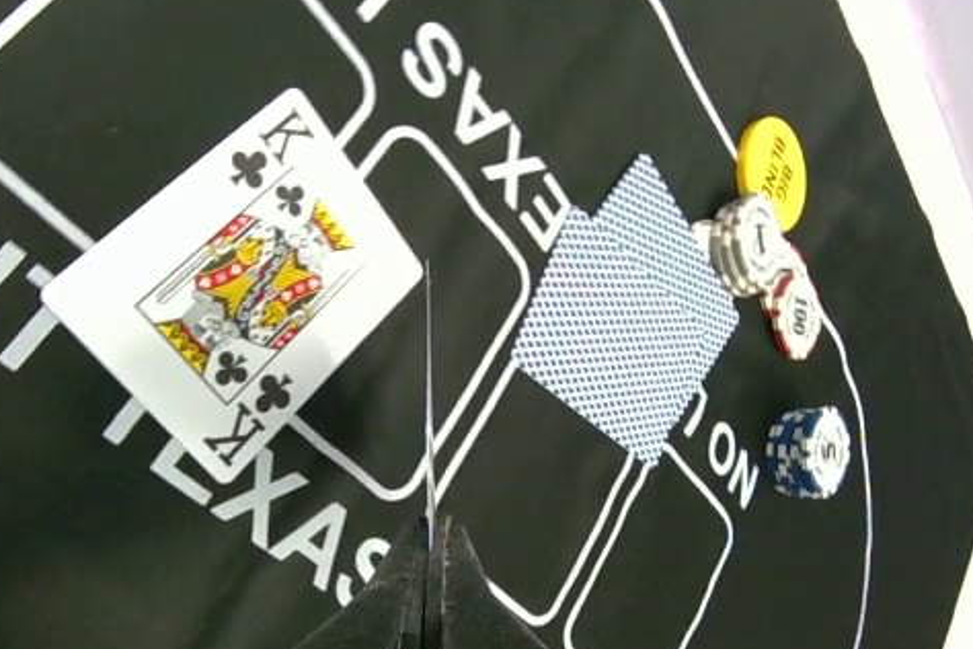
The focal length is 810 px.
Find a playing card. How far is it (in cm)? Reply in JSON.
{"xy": [245, 280], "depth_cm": 20.5}
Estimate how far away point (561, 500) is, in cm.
28.4
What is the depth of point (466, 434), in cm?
25.5
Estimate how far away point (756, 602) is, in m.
0.371
